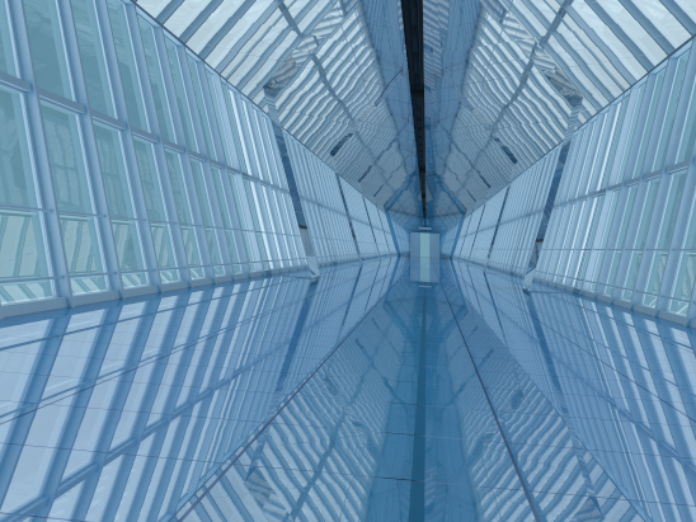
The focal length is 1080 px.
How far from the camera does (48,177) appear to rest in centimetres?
1158

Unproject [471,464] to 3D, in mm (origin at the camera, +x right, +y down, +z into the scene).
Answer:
(450, 706, 4584)

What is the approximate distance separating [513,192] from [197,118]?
2490 centimetres

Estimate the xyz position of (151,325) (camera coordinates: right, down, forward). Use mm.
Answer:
(-1708, 542, 9957)

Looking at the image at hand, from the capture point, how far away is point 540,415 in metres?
6.02

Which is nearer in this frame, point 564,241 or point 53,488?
point 53,488

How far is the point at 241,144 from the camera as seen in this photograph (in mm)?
26079

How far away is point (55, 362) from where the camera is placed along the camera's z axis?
6.85 meters

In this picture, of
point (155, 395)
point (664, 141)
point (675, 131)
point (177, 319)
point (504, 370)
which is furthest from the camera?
point (664, 141)

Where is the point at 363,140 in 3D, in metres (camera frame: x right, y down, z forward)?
(0.55, -3.63, 34.62)

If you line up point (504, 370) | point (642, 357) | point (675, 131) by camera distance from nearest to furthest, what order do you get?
1. point (504, 370)
2. point (642, 357)
3. point (675, 131)

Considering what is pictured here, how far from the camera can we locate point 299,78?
22626 millimetres

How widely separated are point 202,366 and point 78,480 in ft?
11.1

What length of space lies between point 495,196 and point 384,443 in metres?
59.5

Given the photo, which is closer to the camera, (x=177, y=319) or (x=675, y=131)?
(x=177, y=319)

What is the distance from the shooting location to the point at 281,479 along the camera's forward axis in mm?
4048

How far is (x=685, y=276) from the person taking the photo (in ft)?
90.7

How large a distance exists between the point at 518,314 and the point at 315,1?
4927 mm

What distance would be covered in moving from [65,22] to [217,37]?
603cm

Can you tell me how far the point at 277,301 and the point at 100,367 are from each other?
8.33 meters

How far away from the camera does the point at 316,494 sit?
3.86 metres

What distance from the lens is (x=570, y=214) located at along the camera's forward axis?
25.6m

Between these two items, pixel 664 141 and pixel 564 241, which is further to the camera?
pixel 664 141
